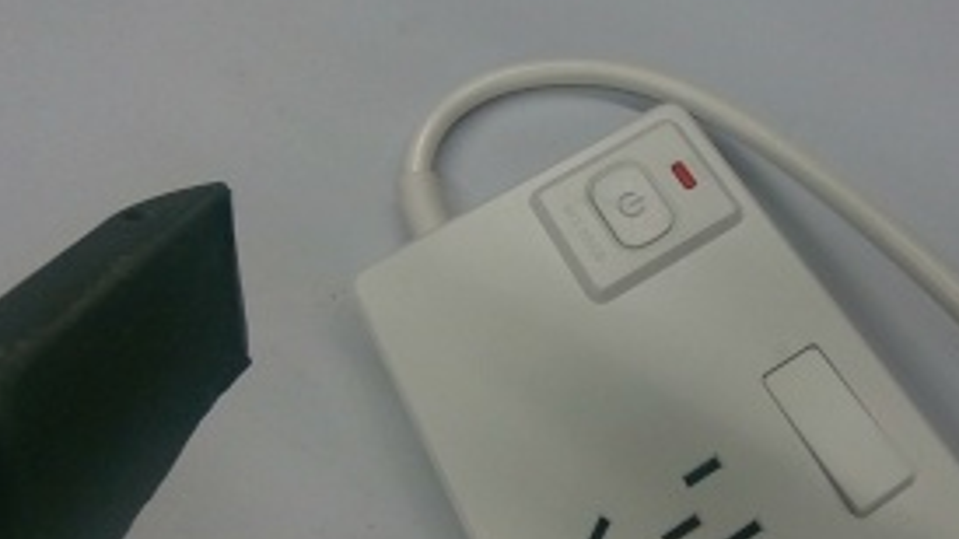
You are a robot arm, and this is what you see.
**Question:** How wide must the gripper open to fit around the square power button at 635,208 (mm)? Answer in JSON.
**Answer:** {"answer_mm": 37}

